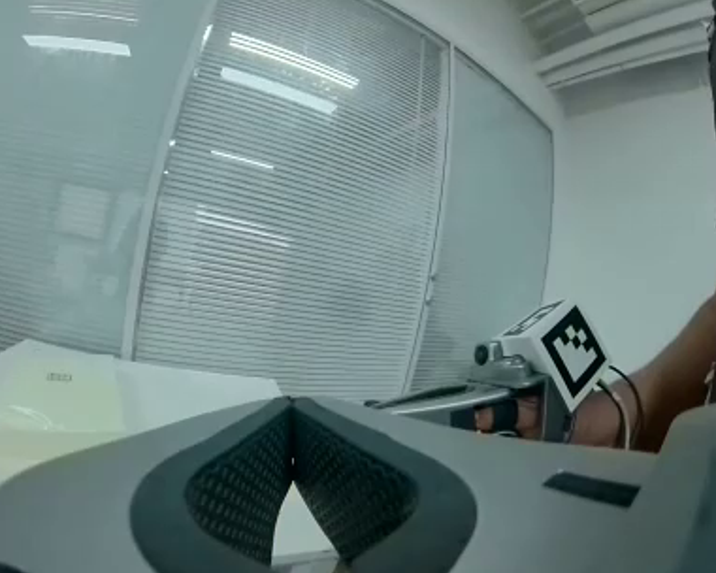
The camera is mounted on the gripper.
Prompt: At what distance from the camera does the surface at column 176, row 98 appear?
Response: around 62.2 cm

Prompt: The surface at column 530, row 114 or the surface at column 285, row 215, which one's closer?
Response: the surface at column 285, row 215

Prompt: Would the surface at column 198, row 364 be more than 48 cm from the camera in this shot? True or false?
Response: true

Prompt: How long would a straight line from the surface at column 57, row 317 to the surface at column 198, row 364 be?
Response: around 45.8 cm

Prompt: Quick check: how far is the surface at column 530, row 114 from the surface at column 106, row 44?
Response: around 220.2 cm

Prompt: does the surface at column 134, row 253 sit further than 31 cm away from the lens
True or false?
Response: true

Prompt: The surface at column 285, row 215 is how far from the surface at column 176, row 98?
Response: around 50.5 cm

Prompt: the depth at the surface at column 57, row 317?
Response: around 52.7 cm

